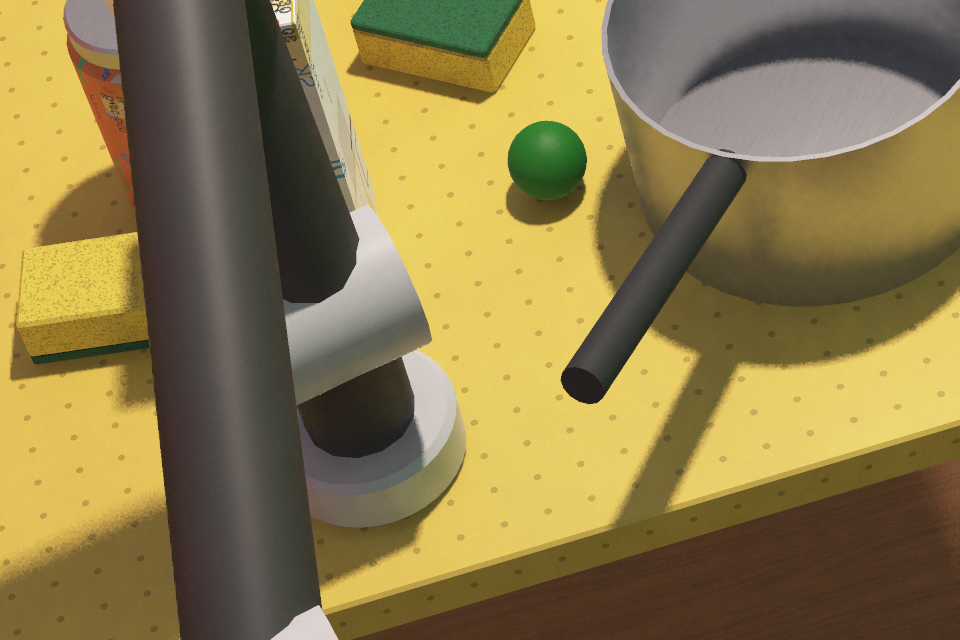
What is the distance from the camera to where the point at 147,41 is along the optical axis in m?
1.294

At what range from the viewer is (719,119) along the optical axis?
1.672 meters

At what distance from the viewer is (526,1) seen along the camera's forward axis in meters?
1.728

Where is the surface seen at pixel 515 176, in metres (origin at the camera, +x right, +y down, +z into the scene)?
(0.019, -0.077, 1.643)

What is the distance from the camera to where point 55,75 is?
179.8 centimetres

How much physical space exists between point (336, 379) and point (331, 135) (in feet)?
0.488

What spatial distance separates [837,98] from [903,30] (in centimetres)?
5.3

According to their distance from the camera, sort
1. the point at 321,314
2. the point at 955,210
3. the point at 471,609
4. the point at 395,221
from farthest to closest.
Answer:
the point at 471,609 > the point at 395,221 > the point at 955,210 > the point at 321,314

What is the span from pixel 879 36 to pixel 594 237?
0.199 meters

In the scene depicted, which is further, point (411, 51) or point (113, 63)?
point (411, 51)

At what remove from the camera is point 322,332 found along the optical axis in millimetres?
1448

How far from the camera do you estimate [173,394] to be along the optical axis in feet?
4.033

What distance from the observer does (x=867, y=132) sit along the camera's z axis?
1.646m

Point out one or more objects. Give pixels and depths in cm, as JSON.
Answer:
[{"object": "sponge", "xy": [82, 299], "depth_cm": 163.2}]

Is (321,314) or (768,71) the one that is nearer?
(321,314)

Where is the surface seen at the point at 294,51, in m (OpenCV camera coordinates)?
(-0.091, -0.132, 1.507)

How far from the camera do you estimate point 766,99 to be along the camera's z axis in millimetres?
1675

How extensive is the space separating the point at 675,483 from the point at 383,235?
0.655ft
